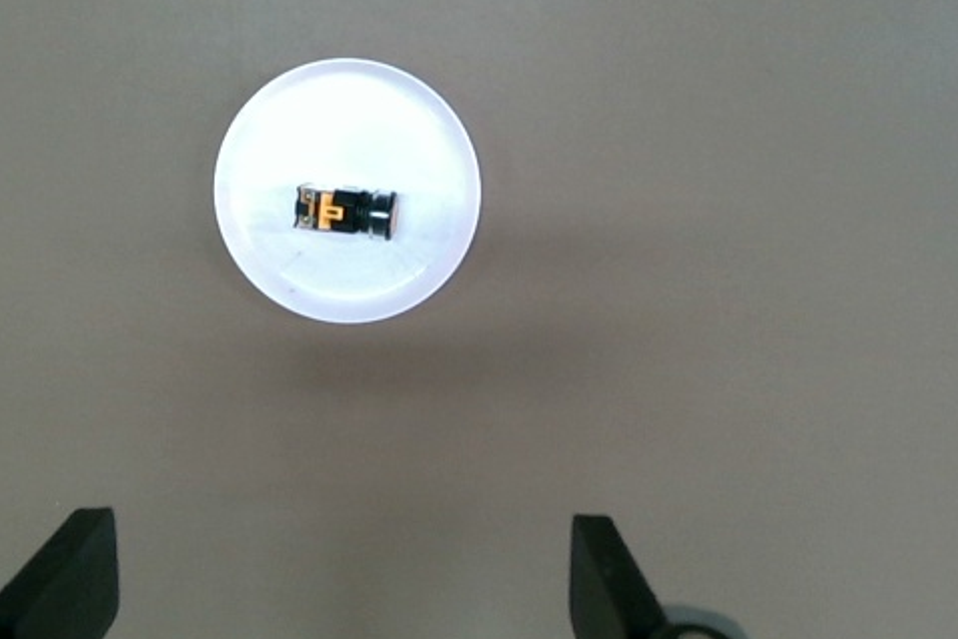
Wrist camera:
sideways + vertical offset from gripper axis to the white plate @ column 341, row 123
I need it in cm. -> left 2.8 and up 10.5
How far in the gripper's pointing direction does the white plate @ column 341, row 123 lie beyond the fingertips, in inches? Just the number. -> 15.5
